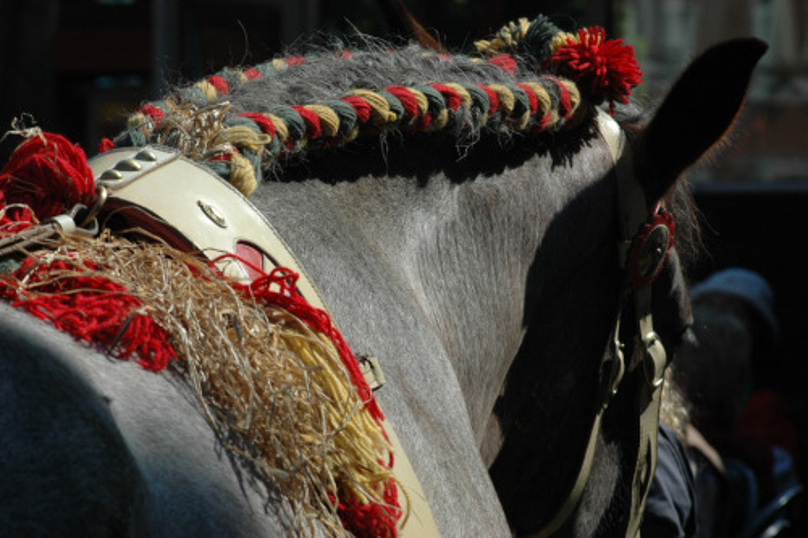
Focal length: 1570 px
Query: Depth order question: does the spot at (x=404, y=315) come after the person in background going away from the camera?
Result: no
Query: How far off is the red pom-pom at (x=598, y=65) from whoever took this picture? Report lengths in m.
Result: 1.63
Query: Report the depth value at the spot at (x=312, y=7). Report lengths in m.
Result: 3.92
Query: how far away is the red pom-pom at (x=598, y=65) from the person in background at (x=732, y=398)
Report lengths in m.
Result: 1.65
